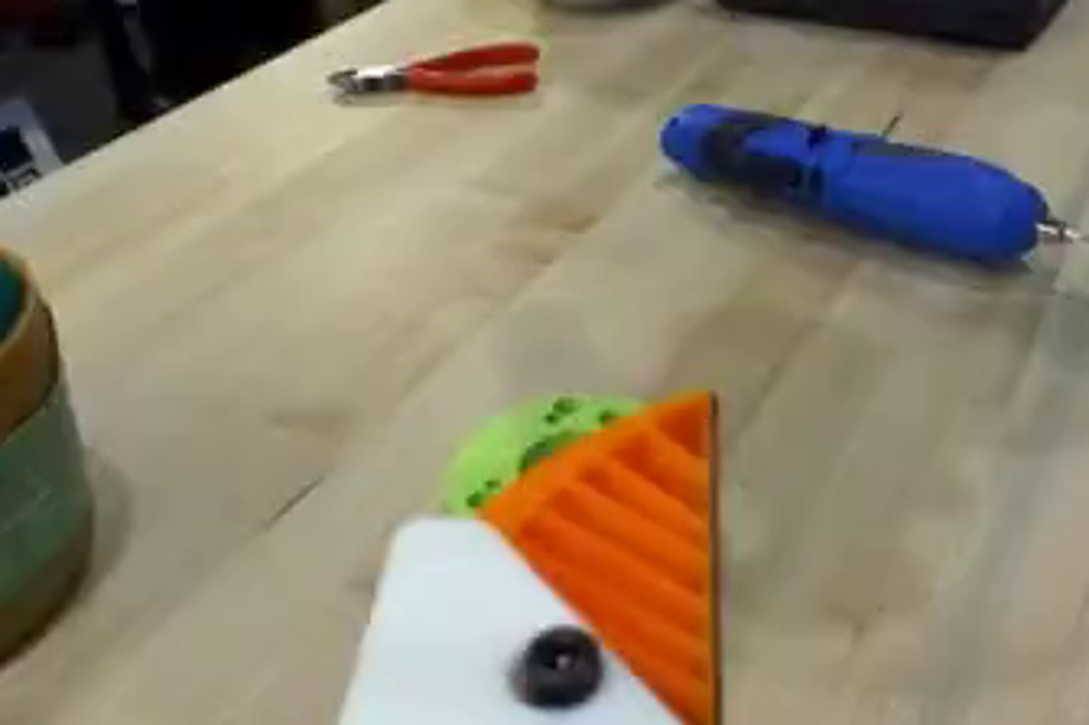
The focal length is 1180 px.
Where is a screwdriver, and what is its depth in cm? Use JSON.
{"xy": [937, 199], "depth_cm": 53.8}
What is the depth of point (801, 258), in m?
0.566
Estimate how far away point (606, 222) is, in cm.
60.2
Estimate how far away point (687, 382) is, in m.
0.487
